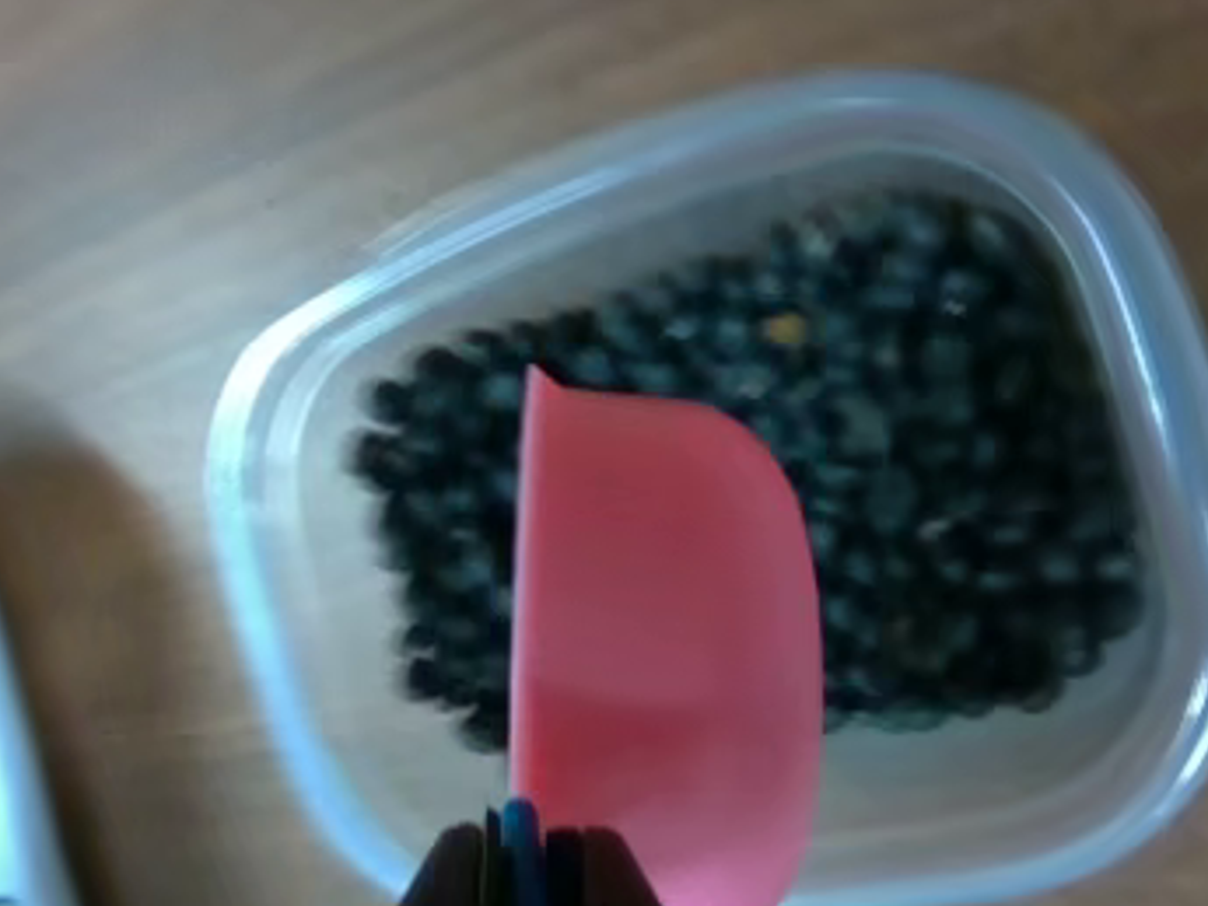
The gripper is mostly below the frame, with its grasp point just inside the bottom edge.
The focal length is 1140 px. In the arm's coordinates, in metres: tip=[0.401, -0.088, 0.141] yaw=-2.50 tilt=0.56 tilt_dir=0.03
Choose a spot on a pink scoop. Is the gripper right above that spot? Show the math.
Pink scoop: pixel (667, 589)
Spot straight below the gripper: (646, 778)
Error right in the picture ≈ -0.002 m
Error up in the picture ≈ 0.018 m
Picture right, in the arm's axes = (cos(yaw), sin(yaw)) = (cos(-2.50), sin(-2.50)) = (-0.801, -0.598)
Picture up, in the arm's axes = (-sin(yaw), cos(yaw)) = (0.598, -0.801)
Move = error right * picture right + error up * picture up = -0.002 * (-0.801, -0.598) + 0.018 * (0.598, -0.801) = (0.012, -0.013) m
New position = tip + move = (0.401, -0.088) + (0.012, -0.013) = (0.413, -0.101) m
Length of the move = sqrt(0.012^2 + (-0.013)^2) = 0.018 m
Lined up (within 0.02 m)? 0.018 < 0.02, so yes
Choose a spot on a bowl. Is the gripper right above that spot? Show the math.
Bowl: pixel (961, 830)
Spot straight below the gripper: (646, 778)
Error right in the picture ≈ 0.024 m
Error up in the picture ≈ -0.026 m
Picture right, in the arm's axes = (cos(yaw), sin(yaw)) = (cos(-2.50), sin(-2.50)) = (-0.801, -0.598)
Picture up, in the arm's axes = (-sin(yaw), cos(yaw)) = (0.598, -0.801)
Move = error right * picture right + error up * picture up = 0.024 * (-0.801, -0.598) + (-0.026) * (0.598, -0.801) = (-0.035, 0.006) m
New position = tip + move = (0.401, -0.088) + (-0.035, 0.006) = (0.366, -0.082) m
Length of the move = sqrt((-0.035)^2 + 0.006^2) = 0.036 m
Lined up (within 0.02 m)? 0.036 >= 0.02, so no
